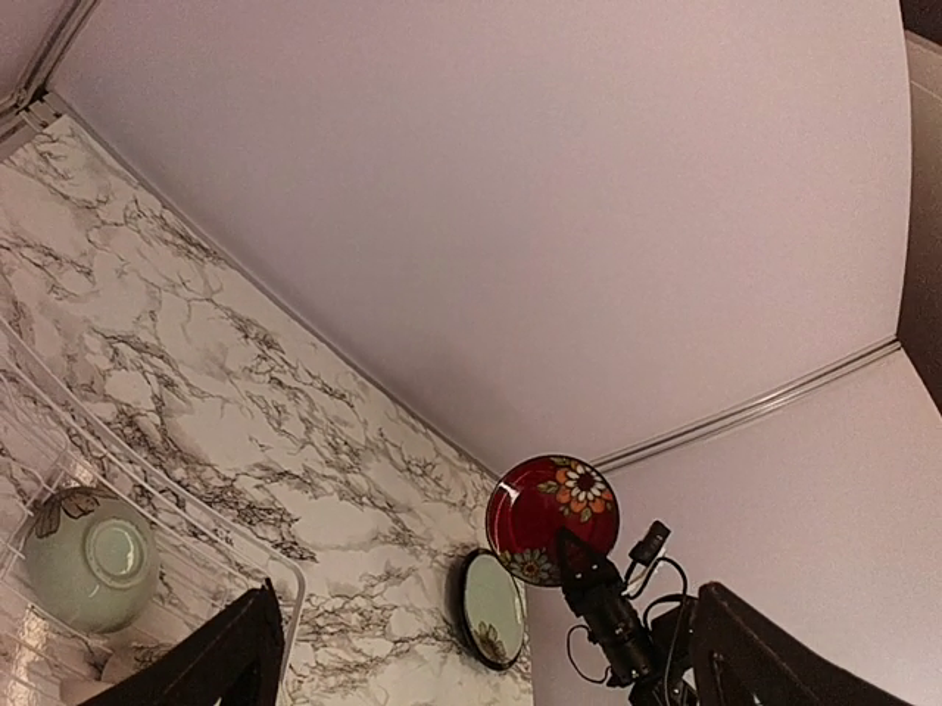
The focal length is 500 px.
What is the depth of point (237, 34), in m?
0.406
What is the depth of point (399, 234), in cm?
62.1
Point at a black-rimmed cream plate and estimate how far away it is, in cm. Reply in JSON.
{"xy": [492, 603], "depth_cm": 80.6}
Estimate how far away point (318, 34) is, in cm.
42.2
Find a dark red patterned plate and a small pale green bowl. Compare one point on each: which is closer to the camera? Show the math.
Dark red patterned plate: pixel (551, 493), depth ≈ 58.7 cm
Small pale green bowl: pixel (90, 547), depth ≈ 25.2 cm
Compare the depths: 25.2 < 58.7
Answer: small pale green bowl
